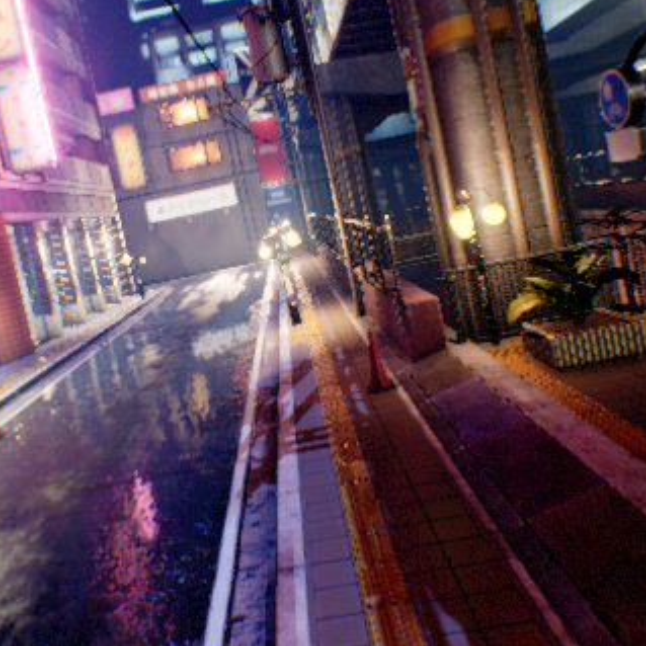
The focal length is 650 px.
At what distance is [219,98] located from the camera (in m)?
41.3

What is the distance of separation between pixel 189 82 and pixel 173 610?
41.1 m

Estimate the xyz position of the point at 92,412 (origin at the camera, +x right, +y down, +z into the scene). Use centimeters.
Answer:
(-440, 165, 1197)

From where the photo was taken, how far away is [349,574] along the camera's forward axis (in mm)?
5098

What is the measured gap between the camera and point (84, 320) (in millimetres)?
24965

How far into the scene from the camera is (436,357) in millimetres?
9849

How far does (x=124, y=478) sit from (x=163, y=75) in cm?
6741

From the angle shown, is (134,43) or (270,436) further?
(134,43)

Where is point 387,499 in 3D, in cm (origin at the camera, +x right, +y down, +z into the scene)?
(53, 156, 617)

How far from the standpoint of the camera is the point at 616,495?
5156 mm

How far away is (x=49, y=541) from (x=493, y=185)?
26.6 feet

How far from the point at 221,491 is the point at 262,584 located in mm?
2093

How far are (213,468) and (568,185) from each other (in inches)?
301

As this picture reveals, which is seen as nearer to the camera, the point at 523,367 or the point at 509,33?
the point at 523,367

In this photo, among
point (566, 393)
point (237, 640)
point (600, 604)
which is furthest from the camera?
point (566, 393)

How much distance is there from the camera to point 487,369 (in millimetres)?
8622

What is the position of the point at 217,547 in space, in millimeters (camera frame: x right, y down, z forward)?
(-1031, 2078, 6236)

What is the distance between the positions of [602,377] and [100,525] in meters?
5.81

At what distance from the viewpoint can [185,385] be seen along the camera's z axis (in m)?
12.6

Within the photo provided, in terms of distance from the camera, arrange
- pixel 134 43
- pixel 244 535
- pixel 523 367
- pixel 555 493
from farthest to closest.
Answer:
pixel 134 43
pixel 523 367
pixel 244 535
pixel 555 493

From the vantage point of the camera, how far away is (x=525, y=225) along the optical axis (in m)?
10.7

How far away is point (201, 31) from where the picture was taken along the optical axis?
6670cm

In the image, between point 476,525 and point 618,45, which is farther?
point 618,45
